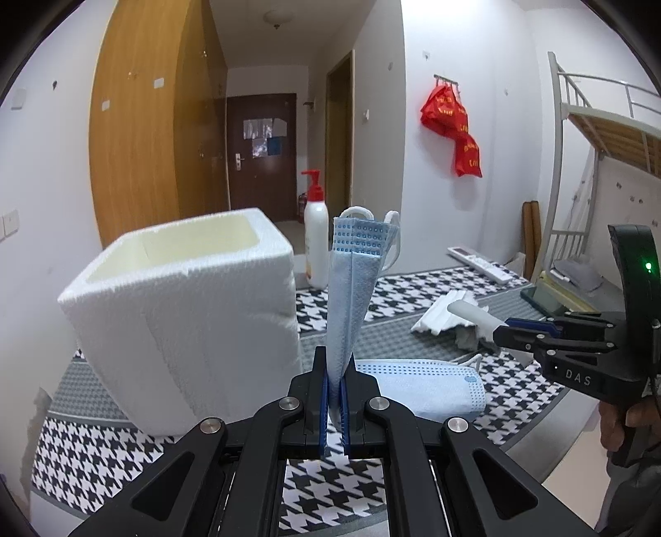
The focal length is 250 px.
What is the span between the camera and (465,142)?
1.229m

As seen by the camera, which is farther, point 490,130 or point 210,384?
point 490,130

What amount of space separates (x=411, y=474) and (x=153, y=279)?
0.499 ft

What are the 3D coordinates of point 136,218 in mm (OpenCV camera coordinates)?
(-1101, -388, 1077)

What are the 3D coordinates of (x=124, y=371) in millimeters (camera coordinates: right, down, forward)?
(-152, 62, 133)

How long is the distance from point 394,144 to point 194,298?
154.7 centimetres

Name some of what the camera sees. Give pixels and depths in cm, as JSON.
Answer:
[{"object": "foam box", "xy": [182, 314], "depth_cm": 13.8}]

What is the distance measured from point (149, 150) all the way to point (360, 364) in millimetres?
1483

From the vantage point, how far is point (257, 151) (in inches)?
126.92

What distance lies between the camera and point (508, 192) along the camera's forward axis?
160.2 cm

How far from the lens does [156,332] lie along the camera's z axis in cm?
13.4

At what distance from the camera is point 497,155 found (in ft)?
4.651

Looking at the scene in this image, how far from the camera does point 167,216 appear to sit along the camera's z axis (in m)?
1.144

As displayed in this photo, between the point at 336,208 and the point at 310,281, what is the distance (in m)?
2.571

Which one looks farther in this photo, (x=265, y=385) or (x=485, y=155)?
(x=485, y=155)

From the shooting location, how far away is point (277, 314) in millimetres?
169

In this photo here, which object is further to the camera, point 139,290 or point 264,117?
point 264,117

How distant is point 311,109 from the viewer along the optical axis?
2.919 meters
